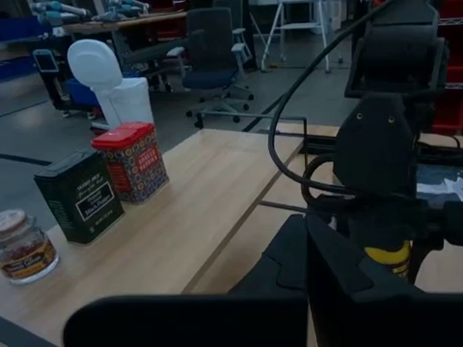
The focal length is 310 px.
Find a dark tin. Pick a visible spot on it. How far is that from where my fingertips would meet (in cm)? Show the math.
Where the fingertips would meet: pixel (307, 231), depth ≈ 11.0 cm
Dark tin: pixel (77, 196), depth ≈ 29.7 cm
Forward = object depth − fingertip depth = 29.7 − 11.0 = 18.7 cm
Right of the fingertips ≈ -20.2 cm
Down from the fingertips ≈ 0.0 cm
Distance = √(forward² + right² + down²) = √(18.7² + (-20.2)² + 0.0²) = 27.5 cm
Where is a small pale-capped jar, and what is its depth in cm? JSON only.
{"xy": [20, 245], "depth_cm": 26.5}
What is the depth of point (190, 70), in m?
3.123
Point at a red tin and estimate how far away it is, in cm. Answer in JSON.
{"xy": [132, 158], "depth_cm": 35.2}
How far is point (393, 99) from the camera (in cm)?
22.6
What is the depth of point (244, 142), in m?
0.506
